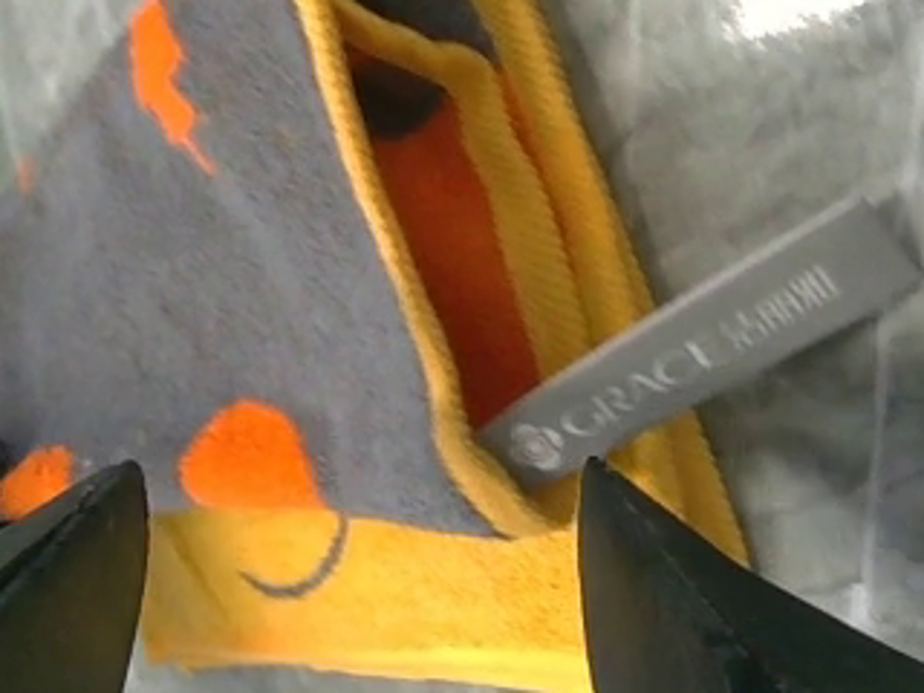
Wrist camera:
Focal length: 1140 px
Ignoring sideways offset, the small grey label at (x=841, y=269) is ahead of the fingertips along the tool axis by 9 mm.
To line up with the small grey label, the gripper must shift right.
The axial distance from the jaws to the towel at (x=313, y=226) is 46 mm.
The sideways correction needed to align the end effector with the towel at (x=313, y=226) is 8 mm left.
